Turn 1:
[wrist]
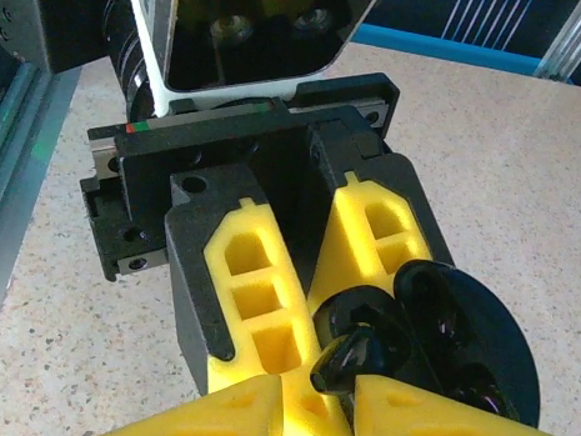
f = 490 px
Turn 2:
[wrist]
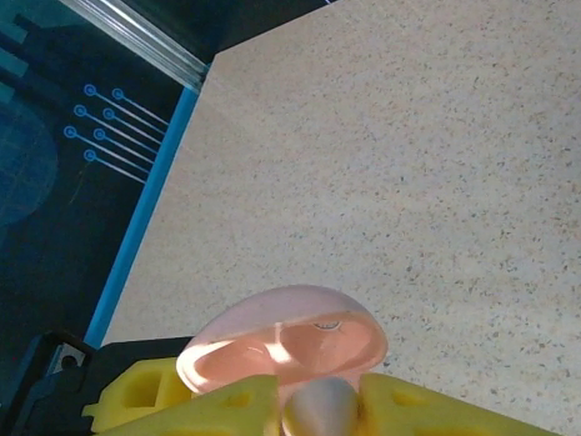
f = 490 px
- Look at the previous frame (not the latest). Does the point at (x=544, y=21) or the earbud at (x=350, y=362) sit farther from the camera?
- The point at (x=544, y=21).
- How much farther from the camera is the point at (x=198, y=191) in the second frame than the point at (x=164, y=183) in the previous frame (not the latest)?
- 52.9 cm.
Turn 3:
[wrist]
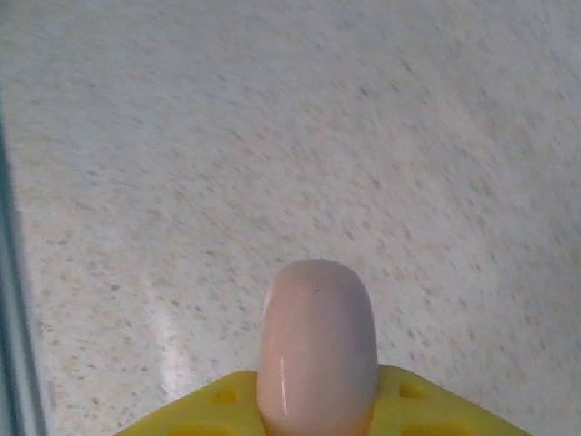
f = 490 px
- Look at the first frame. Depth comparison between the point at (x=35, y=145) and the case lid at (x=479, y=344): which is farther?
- The point at (x=35, y=145).
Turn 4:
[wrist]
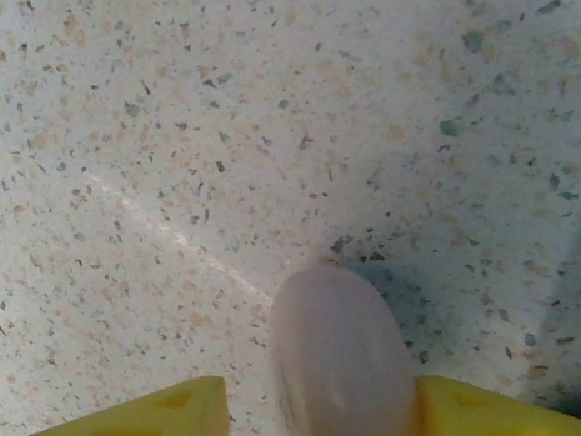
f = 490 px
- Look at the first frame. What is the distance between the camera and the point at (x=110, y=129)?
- 13.1 cm.
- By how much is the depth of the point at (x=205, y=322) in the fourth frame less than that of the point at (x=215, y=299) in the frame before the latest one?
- 18.1 cm.
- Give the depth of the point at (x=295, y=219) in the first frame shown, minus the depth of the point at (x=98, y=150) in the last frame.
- 2.9 cm.
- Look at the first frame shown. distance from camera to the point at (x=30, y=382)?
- 28.1 cm.
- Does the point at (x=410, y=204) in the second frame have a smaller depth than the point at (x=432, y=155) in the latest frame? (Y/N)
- N.
